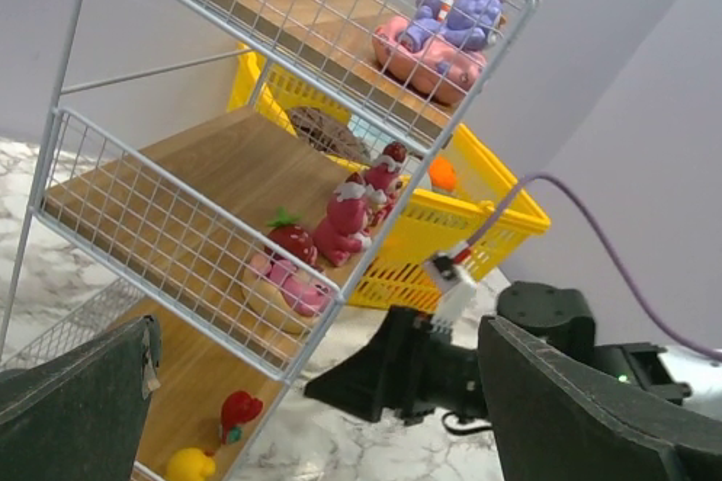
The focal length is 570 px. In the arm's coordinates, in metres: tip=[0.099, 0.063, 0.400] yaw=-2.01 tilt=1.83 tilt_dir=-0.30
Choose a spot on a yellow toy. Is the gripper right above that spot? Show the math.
Yellow toy: at (189, 467)
Going straight down, the gripper lands: below the picture
Gap right in the picture ≈ 0.035 m
Gap up in the picture ≈ 0.180 m
Picture right, in the arm's axes = (cos(yaw), sin(yaw)) = (cos(-2.01), sin(-2.01)) = (-0.425, -0.905)
Picture up, in the arm's axes = (-sin(yaw), cos(yaw)) = (0.905, -0.425)
Move = gap right × picture right + gap up × picture up = 0.035 × (-0.425, -0.905) + 0.180 × (0.905, -0.425) = (0.148, -0.108) m
Goal = tip + move = (0.099, 0.063) + (0.148, -0.108) = (0.247, -0.045) m
Length of the move = √(0.148² + (-0.108)²) = 0.183 m
Lined up (within 0.02 m)? 0.183 ≥ 0.02, so no
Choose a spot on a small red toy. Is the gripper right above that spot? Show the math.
Small red toy: at (241, 406)
Going straight down, the gripper lands: below the picture
Gap right in the picture ≈ 0.070 m
Gap up in the picture ≈ 0.264 m
Picture right, in the arm's axes = (cos(yaw), sin(yaw)) = (cos(-2.01), sin(-2.01)) = (-0.425, -0.905)
Picture up, in the arm's axes = (-sin(yaw), cos(yaw)) = (0.905, -0.425)
Move = gap right × picture right + gap up × picture up = 0.070 × (-0.425, -0.905) + 0.264 × (0.905, -0.425) = (0.209, -0.176) m
Goal = tip + move = (0.099, 0.063) + (0.209, -0.176) = (0.308, -0.113) m
Length of the move = √(0.209² + (-0.176)²) = 0.273 m
Lined up (within 0.02 m)? 0.273 ≥ 0.02, so no
